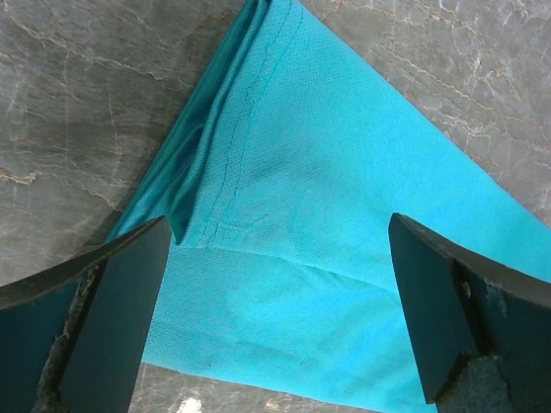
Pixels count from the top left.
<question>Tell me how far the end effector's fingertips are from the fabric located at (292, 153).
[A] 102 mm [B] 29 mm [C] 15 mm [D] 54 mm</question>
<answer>D</answer>
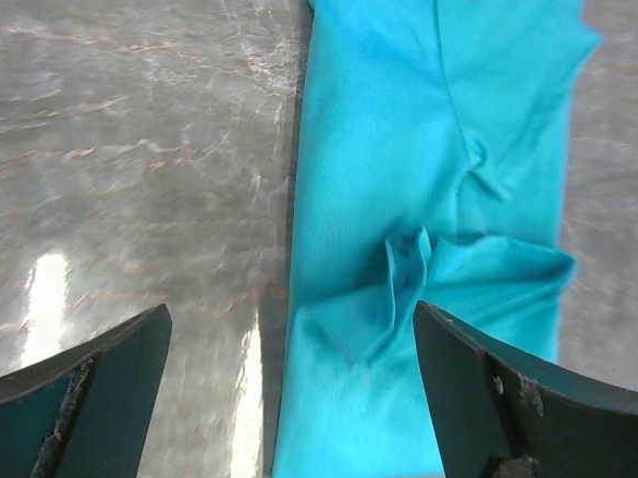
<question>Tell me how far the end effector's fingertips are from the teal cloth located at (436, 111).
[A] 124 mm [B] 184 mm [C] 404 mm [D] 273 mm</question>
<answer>B</answer>
